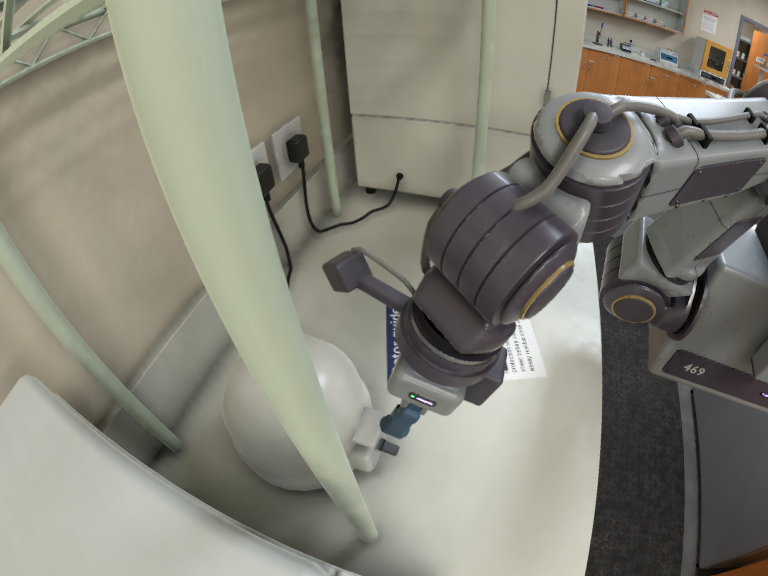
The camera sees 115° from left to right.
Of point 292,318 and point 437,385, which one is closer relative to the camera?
point 292,318

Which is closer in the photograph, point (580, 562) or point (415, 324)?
point (415, 324)

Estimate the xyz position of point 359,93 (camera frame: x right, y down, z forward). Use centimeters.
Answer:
(-4.4, -34.7, 62.4)

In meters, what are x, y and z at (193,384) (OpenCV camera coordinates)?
(-0.254, 0.128, 0.457)

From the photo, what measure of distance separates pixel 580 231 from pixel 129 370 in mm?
450

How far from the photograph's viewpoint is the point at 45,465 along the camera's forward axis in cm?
13.4

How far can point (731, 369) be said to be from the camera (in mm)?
358

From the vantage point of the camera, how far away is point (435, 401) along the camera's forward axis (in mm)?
231

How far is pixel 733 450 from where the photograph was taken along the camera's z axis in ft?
3.190

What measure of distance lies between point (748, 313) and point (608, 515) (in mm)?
1286

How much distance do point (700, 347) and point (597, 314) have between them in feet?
0.586

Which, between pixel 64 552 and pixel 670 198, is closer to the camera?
pixel 64 552

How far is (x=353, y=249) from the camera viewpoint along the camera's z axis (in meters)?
0.250

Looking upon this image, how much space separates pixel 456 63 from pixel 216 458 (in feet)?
2.161

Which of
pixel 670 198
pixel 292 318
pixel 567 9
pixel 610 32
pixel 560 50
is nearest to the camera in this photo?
pixel 292 318

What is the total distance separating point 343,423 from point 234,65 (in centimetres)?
44.8

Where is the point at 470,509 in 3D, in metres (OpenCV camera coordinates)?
(0.091, 0.234, 0.351)

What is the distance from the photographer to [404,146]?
67.2cm

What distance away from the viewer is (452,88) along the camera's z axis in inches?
22.24

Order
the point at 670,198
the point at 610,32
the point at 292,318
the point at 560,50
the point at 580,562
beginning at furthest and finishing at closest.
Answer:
1. the point at 610,32
2. the point at 560,50
3. the point at 580,562
4. the point at 670,198
5. the point at 292,318

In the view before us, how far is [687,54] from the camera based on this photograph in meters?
3.690

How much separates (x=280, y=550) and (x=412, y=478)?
0.284 metres

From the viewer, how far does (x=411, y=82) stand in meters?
0.580
